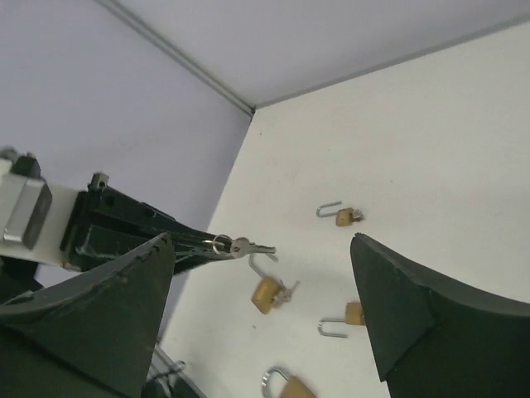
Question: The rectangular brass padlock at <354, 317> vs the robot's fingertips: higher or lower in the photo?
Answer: Lower

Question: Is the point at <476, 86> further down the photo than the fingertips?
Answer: No

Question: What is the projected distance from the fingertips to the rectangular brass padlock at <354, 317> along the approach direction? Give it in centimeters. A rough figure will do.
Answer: 8 centimeters

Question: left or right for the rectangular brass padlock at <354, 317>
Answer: Right

